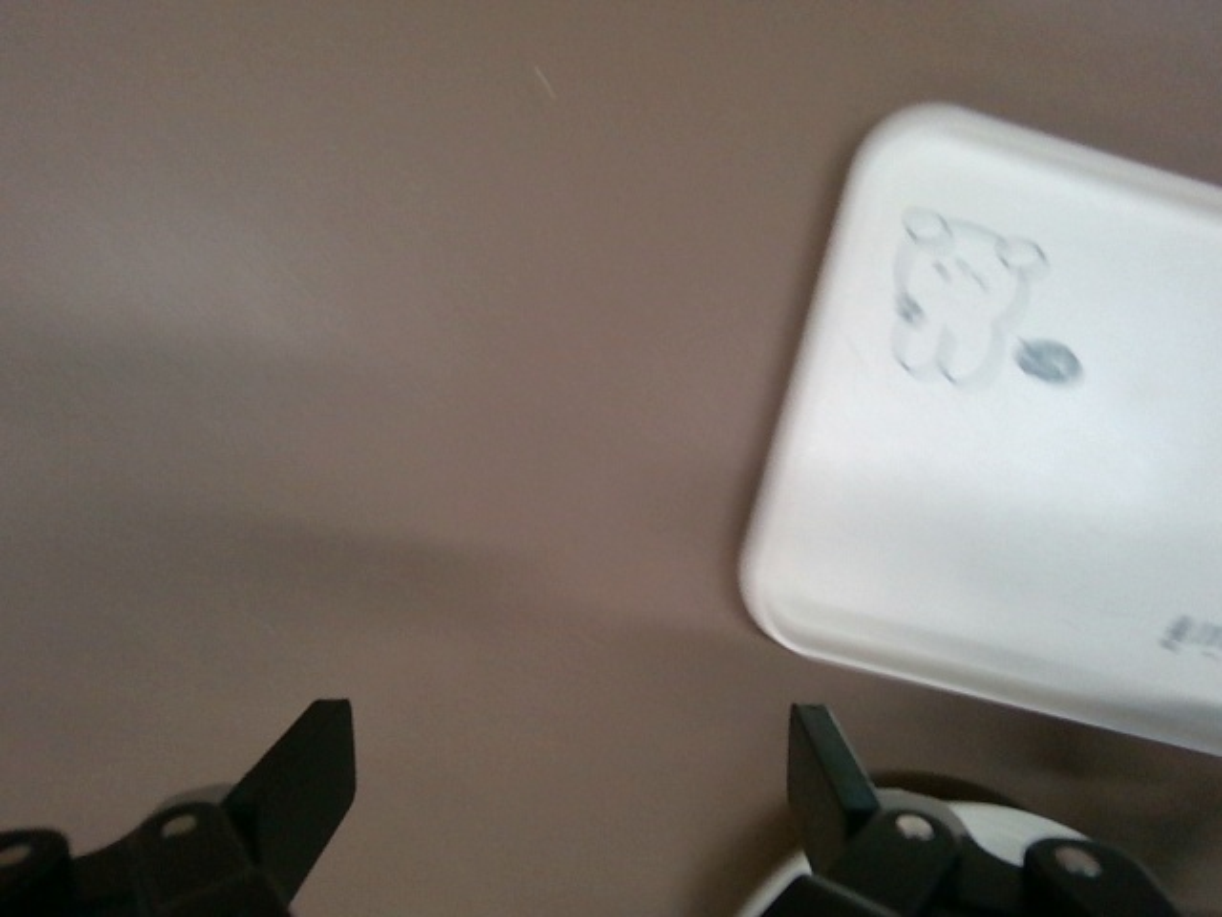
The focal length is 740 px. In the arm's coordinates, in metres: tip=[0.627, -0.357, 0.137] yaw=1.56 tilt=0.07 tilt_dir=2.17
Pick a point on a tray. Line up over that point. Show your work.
Tray: pixel (1012, 516)
Going straight down, the gripper lands at: (573, 604)
Error right in the picture ≈ 0.181 m
Error up in the picture ≈ 0.031 m
Picture right, in the arm's axes = (cos(yaw), sin(yaw)) = (cos(1.56), sin(1.56)) = (0.011, 1.000)
Picture up, in the arm's axes = (-sin(yaw), cos(yaw)) = (-1.000, 0.011)
Move = error right × picture right + error up × picture up = 0.181 × (0.011, 1.000) + 0.031 × (-1.000, 0.011) = (-0.029, 0.181) m
Target = tip + move = (0.627, -0.357) + (-0.029, 0.181) = (0.598, -0.176) m
Distance to move = √((-0.029)² + 0.181²) = 0.183 m
Lined up already (within 0.02 m)? 0.183 ≥ 0.02, so no
